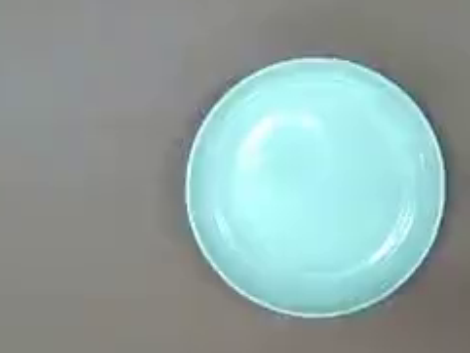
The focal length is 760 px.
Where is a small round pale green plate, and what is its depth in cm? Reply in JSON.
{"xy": [316, 164], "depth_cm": 59.0}
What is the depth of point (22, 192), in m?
0.60
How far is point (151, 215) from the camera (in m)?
0.60
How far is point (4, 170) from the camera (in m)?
0.60
